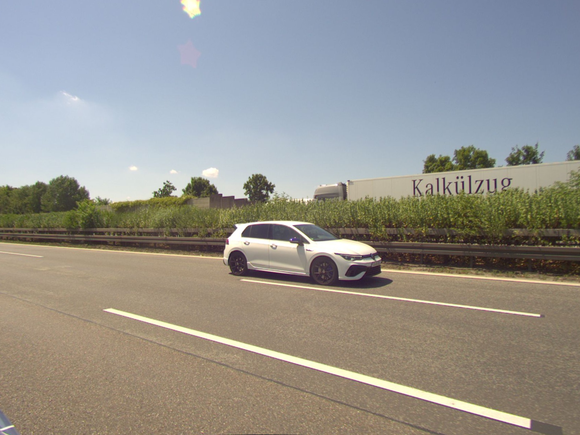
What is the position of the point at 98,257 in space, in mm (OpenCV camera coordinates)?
(-8360, 1714, 15196)

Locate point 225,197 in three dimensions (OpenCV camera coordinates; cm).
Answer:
(-786, -242, 4320)

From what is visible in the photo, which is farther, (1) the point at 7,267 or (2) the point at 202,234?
(1) the point at 7,267

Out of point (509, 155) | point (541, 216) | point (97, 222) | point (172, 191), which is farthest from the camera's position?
point (172, 191)

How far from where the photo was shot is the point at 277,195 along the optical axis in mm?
16044

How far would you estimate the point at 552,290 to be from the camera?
7.27m

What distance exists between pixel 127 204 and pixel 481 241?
5327 cm

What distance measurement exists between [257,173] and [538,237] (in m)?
40.6

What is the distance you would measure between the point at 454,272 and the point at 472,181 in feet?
41.7

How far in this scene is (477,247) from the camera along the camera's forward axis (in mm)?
10110

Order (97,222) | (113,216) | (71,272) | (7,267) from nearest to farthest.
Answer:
(71,272) < (7,267) < (97,222) < (113,216)

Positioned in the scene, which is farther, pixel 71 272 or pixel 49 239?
pixel 49 239

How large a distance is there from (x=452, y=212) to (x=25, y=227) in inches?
1293

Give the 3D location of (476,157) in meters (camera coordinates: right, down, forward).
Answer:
(15.57, -4.93, 31.58)

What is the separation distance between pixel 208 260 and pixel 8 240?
30058mm

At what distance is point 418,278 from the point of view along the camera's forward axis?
28.4 feet

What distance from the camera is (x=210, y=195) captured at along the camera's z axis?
168 ft

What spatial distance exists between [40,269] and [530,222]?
14.3m

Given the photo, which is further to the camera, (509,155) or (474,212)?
(509,155)

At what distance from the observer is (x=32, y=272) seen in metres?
10.5

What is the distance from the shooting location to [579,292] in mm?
6942

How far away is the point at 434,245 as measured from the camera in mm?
10710

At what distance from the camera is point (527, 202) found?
9.83 meters
